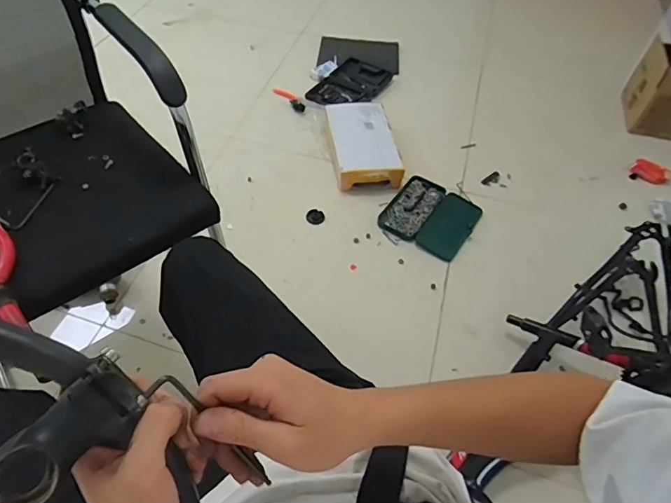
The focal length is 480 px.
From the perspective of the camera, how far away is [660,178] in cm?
165.3

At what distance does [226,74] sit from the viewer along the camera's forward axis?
1901 millimetres

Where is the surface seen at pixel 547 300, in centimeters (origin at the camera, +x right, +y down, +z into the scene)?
(59.1, 13.5, 142.0)

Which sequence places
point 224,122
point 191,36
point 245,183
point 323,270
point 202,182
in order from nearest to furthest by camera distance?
point 202,182
point 323,270
point 245,183
point 224,122
point 191,36

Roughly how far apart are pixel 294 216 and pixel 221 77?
831 millimetres

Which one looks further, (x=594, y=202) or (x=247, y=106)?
(x=247, y=106)

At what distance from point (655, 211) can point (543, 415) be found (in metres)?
1.456

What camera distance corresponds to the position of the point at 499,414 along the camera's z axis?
0.385 m

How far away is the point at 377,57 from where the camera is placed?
1965mm

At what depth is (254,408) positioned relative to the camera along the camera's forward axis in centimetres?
31.0

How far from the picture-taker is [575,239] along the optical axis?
1538 mm

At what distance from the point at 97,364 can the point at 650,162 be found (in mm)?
1849

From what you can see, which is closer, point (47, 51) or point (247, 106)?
point (247, 106)

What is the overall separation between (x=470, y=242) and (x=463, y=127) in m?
0.499

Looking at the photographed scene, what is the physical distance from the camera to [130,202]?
0.810m

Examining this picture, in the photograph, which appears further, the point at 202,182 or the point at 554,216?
the point at 554,216

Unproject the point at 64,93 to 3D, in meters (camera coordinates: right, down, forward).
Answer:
(-1.377, -0.804, 2.274)

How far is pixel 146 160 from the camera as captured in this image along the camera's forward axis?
0.874 meters

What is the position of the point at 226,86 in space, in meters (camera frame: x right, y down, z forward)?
(-0.442, -0.664, 1.864)

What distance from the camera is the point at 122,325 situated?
116.0 cm

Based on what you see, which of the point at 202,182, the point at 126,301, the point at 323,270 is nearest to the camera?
the point at 202,182

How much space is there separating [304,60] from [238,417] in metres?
1.876

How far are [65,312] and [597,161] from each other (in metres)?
1.671
